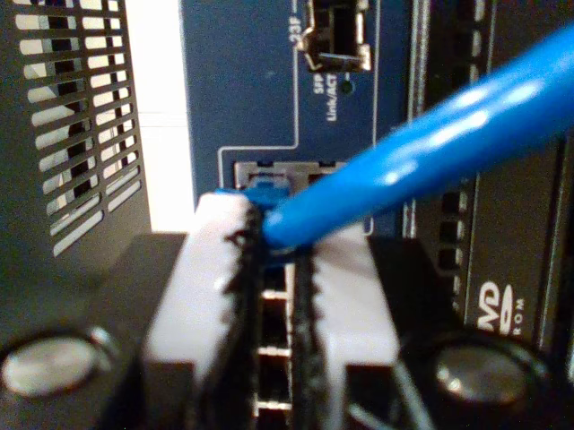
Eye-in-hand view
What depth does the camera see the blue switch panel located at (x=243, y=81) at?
Around 10.6 centimetres.
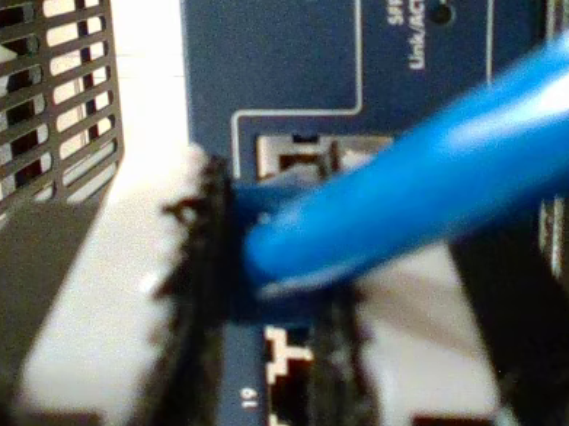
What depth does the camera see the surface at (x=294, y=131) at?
Around 11.0 centimetres.
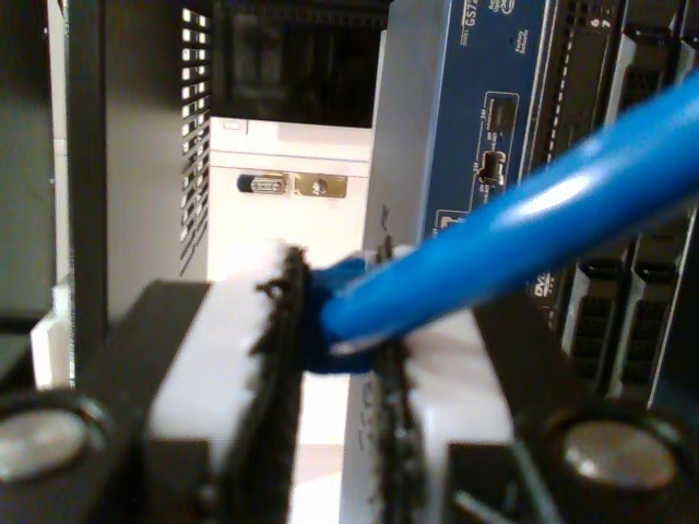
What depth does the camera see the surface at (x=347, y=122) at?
Around 266.2 centimetres.
